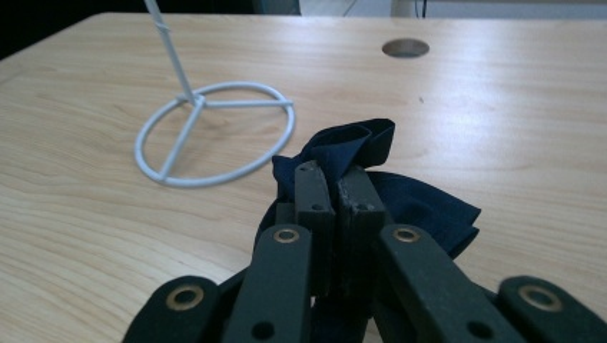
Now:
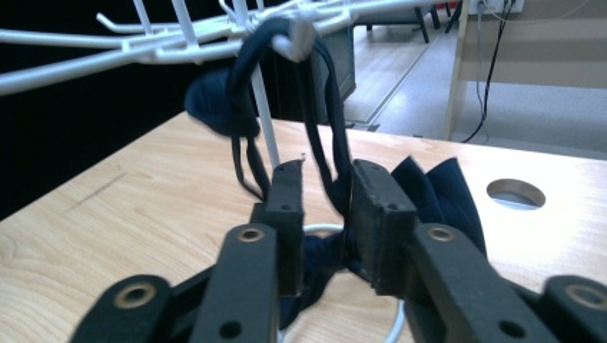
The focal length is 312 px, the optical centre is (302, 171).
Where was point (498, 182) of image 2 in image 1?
[395, 43]
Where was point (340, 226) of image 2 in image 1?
[243, 85]
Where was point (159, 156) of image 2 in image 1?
[66, 53]
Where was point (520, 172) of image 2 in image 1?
[414, 34]
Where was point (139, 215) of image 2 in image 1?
[43, 99]
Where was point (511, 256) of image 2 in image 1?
[391, 90]
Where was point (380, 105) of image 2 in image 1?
hidden
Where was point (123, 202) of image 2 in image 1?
[25, 91]
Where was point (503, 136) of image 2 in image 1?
hidden
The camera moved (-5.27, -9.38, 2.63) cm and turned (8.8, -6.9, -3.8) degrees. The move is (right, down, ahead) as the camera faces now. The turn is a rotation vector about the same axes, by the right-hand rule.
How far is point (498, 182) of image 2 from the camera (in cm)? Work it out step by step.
Match in image 1: (395, 43)
Lens distortion: small
With the camera's turn undone = (395, 43) rotated by (-8.8, 6.9, 3.8) degrees = (439, 99)
Shift in y = 99 - 182 = -83 px
Pixels from centre = 99 - 171 = -72 px
Depth = (focal length * move down - pixels from centre * move ahead) / shift = (312 * (-9.38) - (-72) * 2.63) / (-83) = (-2926.56 - (-189.36)) / (-83) = -2737.2 / (-83) = 33.0 cm
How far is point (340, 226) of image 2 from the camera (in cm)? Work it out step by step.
Match in image 1: (243, 85)
Lens distortion: small
With the camera's turn undone = (243, 85) rotated by (-8.8, 6.9, 3.8) degrees = (286, 133)
Shift in y = 133 - 226 = -93 px
Pixels from centre = 133 - 171 = -38 px
Depth = (focal length * move down - pixels from centre * move ahead) / shift = (312 * (-9.38) - (-38) * 2.63) / (-93) = (-2926.56 - (-99.94)) / (-93) = -2826.62 / (-93) = 30.4 cm
